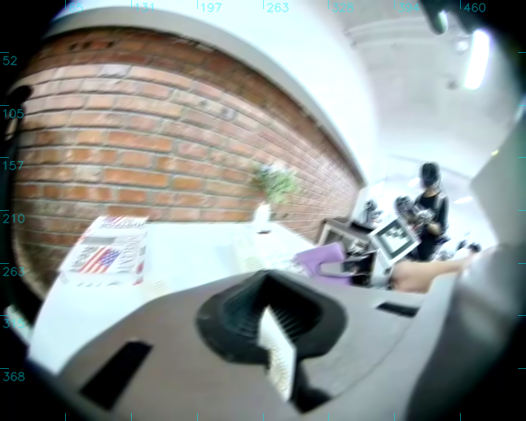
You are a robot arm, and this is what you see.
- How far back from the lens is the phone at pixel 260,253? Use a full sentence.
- By my estimate, the phone at pixel 260,253 is 11.3 in from the camera.
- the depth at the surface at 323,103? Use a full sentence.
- In this image, the depth of the surface at 323,103 is roughly 19.7 in.
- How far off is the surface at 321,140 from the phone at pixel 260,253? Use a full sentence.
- Between the phone at pixel 260,253 and the surface at 321,140, the distance is 36.8 in.
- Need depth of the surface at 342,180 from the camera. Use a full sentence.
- Measured from the camera, the surface at 342,180 is 50.6 in away.
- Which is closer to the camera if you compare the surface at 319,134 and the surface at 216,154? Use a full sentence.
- Checking the surface at 319,134 against the surface at 216,154, the one with less depth is the surface at 216,154.
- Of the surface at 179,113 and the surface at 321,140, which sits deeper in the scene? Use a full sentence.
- Of the surface at 179,113 and the surface at 321,140, the one with the larger depth is the surface at 321,140.
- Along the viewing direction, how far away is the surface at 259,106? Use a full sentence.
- The camera sees the surface at 259,106 at a depth of 18.2 in.
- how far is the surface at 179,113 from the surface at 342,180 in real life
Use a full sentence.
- The surface at 342,180 and the surface at 179,113 are 60.8 in apart.
